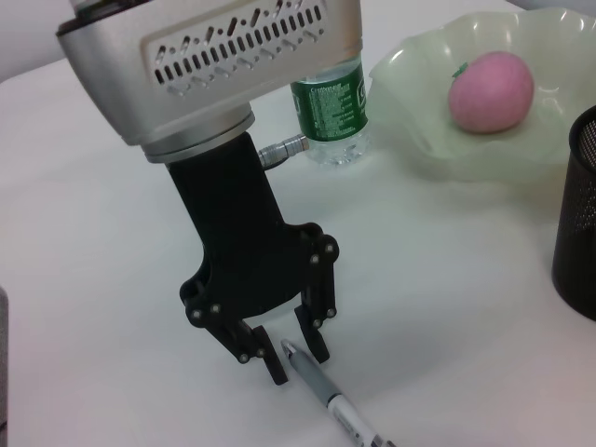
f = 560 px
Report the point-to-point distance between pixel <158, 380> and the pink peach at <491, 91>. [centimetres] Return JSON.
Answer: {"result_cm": 31.8}
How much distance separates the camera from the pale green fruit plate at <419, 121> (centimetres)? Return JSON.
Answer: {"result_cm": 49.2}
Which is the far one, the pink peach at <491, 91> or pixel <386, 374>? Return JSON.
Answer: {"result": "pink peach at <491, 91>"}
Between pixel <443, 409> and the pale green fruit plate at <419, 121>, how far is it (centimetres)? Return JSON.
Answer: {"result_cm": 26.7}
